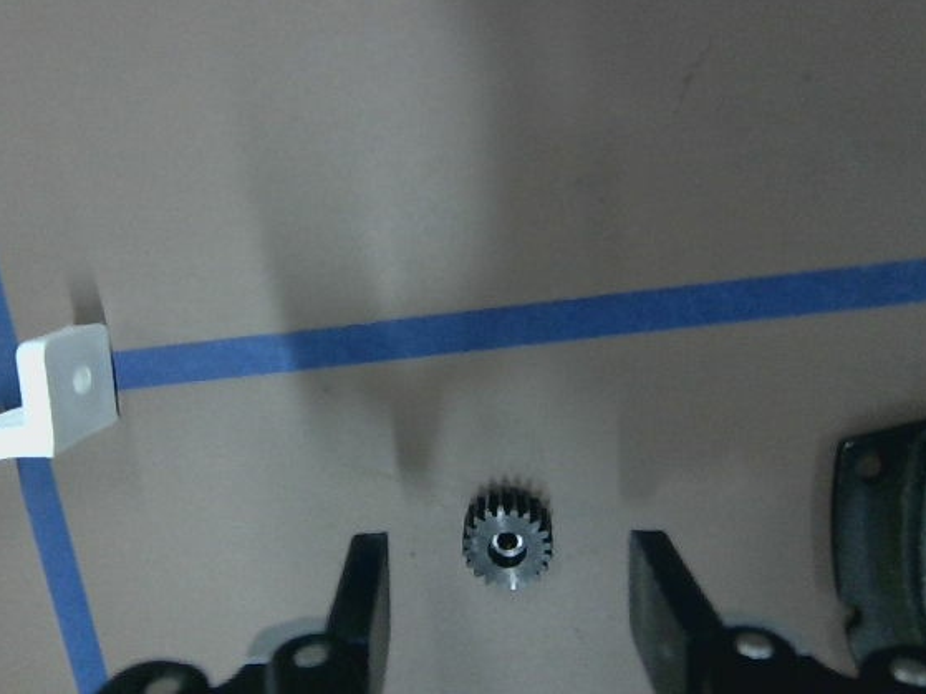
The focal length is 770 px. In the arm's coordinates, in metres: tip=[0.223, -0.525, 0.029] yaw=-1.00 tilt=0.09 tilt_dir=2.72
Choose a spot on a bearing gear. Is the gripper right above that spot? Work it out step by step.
Bearing gear: at (507, 544)
Where the gripper would land: (508, 528)
Gap right in the image ≈ 0.000 m
Gap up in the image ≈ -0.006 m
Image right, in the arm's axes = (cos(yaw), sin(yaw)) = (cos(-1.00), sin(-1.00)) = (0.540, -0.841)
Image up, in the arm's axes = (-sin(yaw), cos(yaw)) = (0.841, 0.540)
Move = gap right × image right + gap up × image up = 0.000 × (0.540, -0.841) + (-0.006) × (0.841, 0.540) = (-0.005, -0.003) m
Goal = tip + move = (0.223, -0.525) + (-0.005, -0.003) = (0.218, -0.528) m
Distance to move = √((-0.005)² + (-0.003)²) = 0.006 m
Lined up (within 0.02 m)? 0.006 < 0.02, so yes
